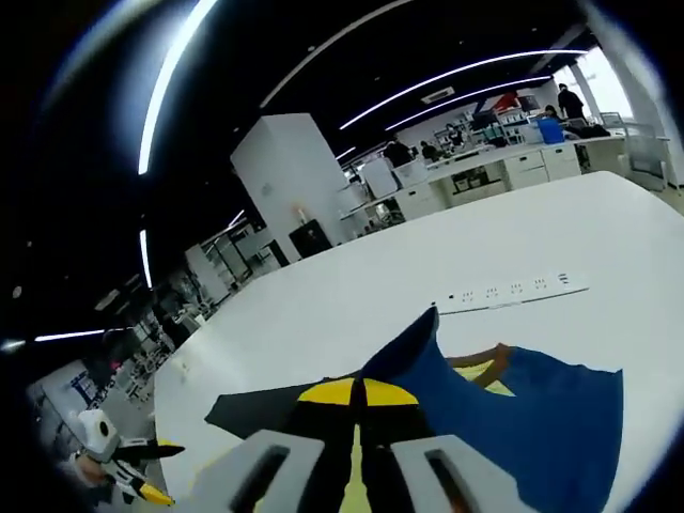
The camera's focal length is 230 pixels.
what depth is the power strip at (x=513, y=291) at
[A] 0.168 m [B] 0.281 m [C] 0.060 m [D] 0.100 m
B
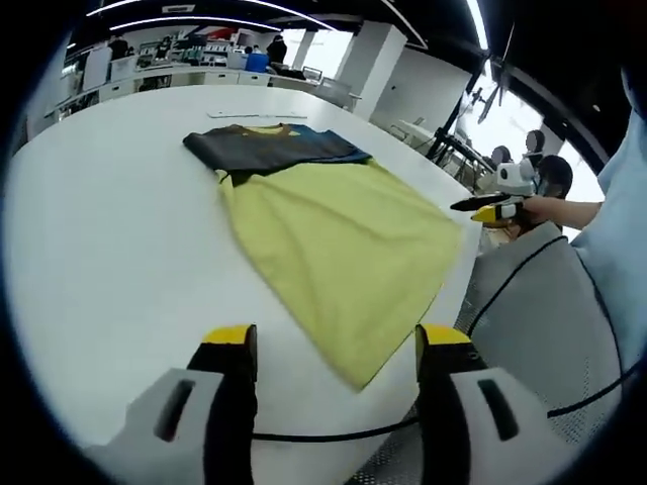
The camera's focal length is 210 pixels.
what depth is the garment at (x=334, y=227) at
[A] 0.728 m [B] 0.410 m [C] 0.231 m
C
